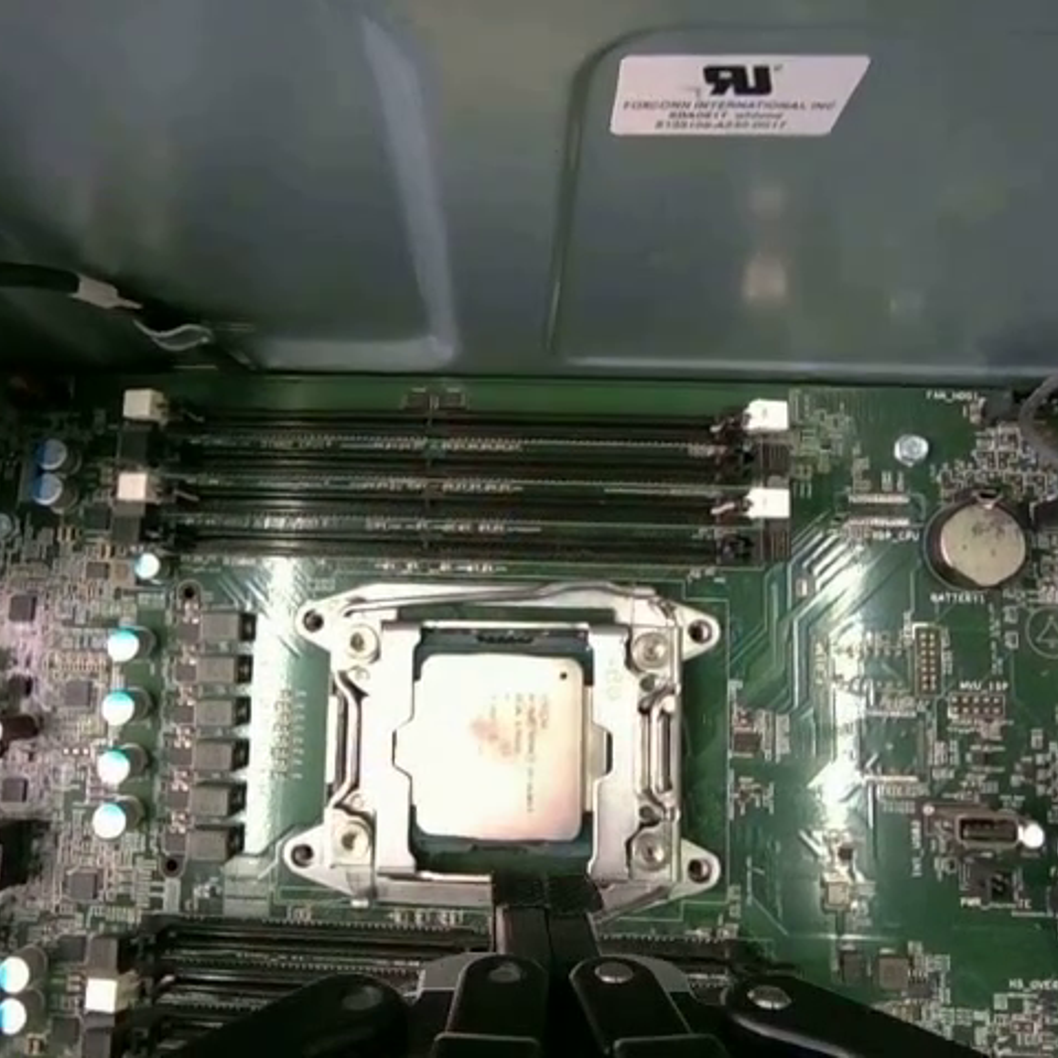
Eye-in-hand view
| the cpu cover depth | 21 cm |
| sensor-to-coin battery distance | 21 cm |
